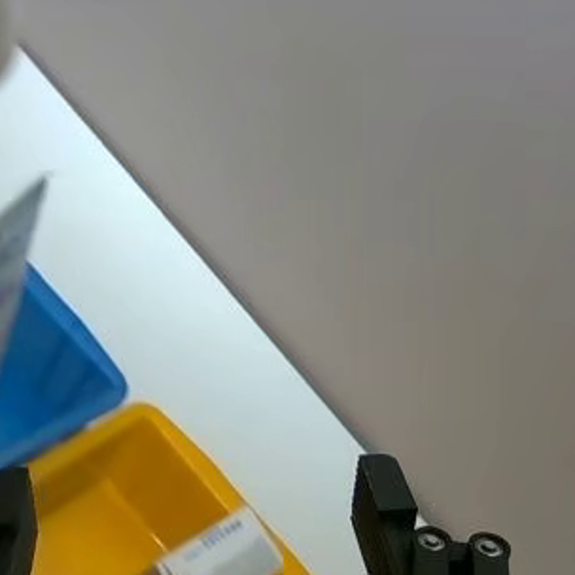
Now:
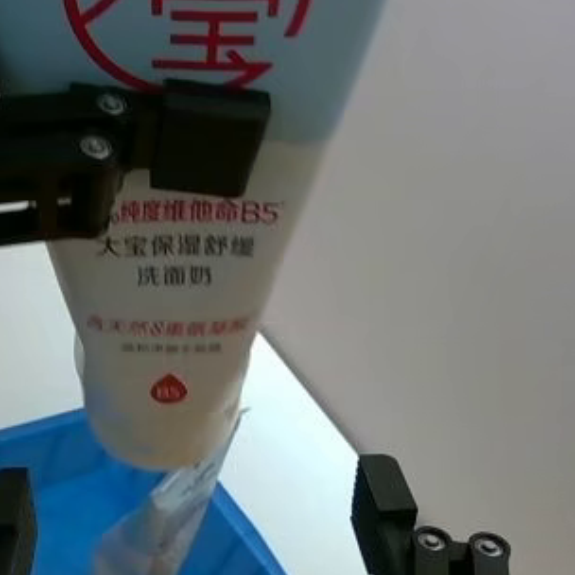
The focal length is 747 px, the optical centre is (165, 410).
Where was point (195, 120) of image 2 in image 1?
moved
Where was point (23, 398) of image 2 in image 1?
out of view
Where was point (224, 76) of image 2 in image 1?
moved
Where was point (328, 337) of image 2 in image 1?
[160, 123]
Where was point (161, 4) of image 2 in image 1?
moved
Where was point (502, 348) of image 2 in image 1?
[339, 120]
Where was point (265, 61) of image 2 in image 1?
out of view
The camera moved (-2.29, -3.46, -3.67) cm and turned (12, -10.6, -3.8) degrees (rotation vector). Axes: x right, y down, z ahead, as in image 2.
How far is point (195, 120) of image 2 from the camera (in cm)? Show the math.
Same point in image 1: it moved, so can't triangulate
Depth ≈ 12.8 cm
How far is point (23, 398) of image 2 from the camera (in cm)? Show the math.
Same point in image 1: out of view, so can't triangulate
Depth ≈ 57.4 cm
